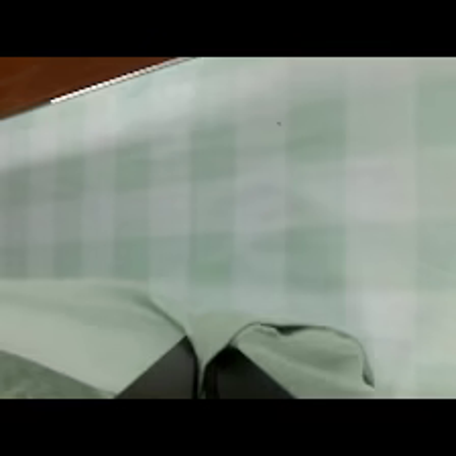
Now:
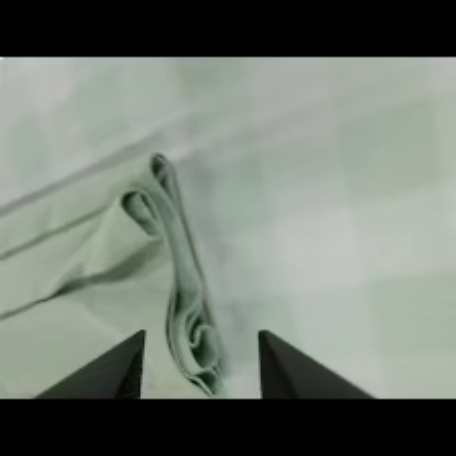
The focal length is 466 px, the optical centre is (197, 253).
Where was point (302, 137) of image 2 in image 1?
out of view
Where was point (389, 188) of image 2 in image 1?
out of view
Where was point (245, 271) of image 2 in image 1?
out of view
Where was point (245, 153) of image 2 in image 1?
out of view
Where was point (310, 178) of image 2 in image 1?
out of view
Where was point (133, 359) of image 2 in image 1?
on the gripper
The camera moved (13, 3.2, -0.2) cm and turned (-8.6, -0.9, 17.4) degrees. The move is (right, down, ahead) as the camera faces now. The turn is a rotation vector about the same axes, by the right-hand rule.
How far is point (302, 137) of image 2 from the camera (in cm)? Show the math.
In image 1: out of view, so can't triangulate
Estimated depth ≈ 24.6 cm
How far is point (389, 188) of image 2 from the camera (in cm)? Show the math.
In image 1: out of view, so can't triangulate
Estimated depth ≈ 22.8 cm
